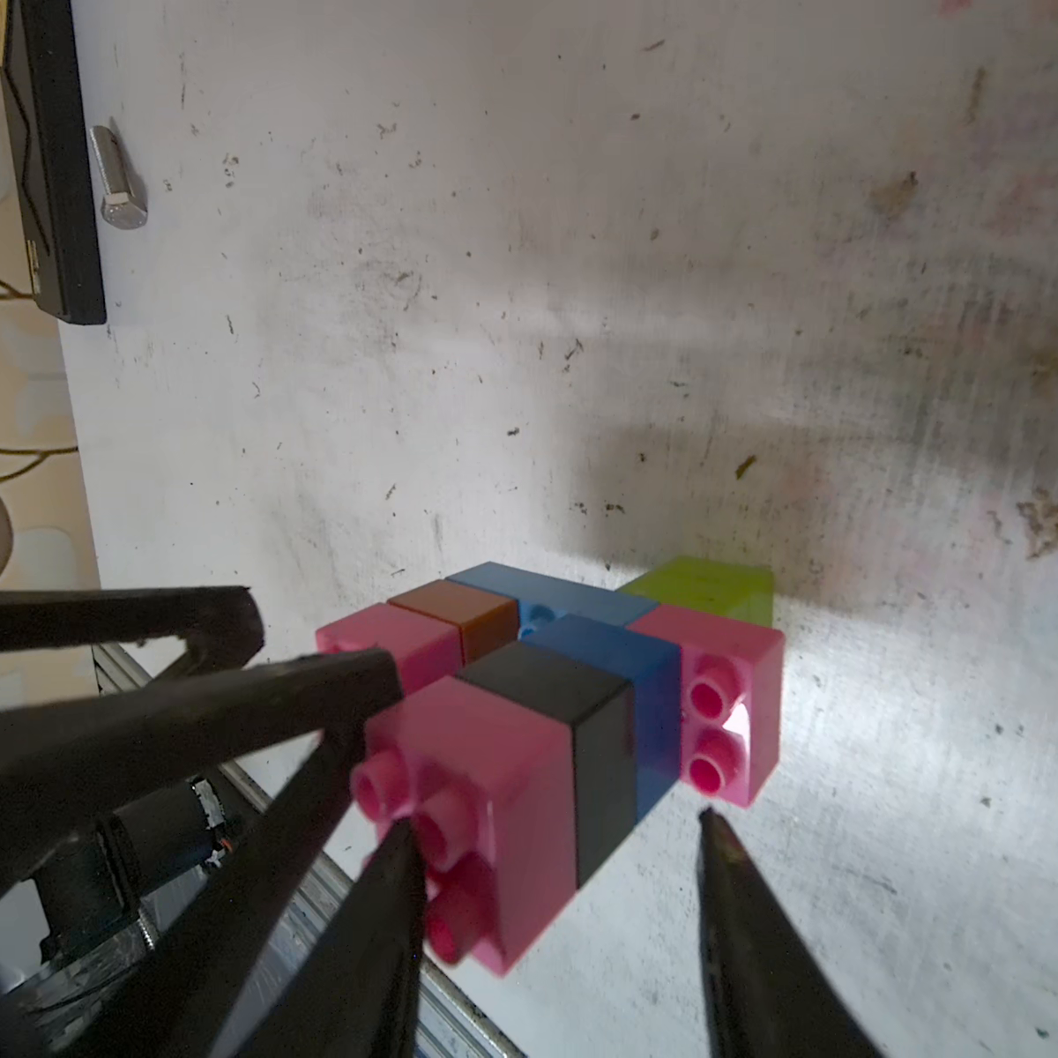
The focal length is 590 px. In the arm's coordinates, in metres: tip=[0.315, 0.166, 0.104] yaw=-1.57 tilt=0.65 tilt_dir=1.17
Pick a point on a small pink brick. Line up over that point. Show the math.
Small pink brick: at (729, 651)
Where the gripper would land: (569, 853)
Gap right in the picture ≈ 0.007 m
Gap up in the picture ≈ 0.016 m
Picture right, in the arm's axes = (cos(yaw), sin(yaw)) = (cos(-1.57), sin(-1.57)) = (0.001, -1.000)
Picture up, in the arm's axes = (-sin(yaw), cos(yaw)) = (1.000, 0.001)
Move = gap right × picture right + gap up × picture up = 0.007 × (0.001, -1.000) + 0.016 × (1.000, 0.001) = (0.016, -0.007) m
Target = tip + move = (0.315, 0.166) + (0.016, -0.007) = (0.331, 0.159) m
Length of the move = √(0.016² + (-0.007)²) = 0.017 m
Lined up already (within 0.02 m)? 0.017 < 0.02, so yes
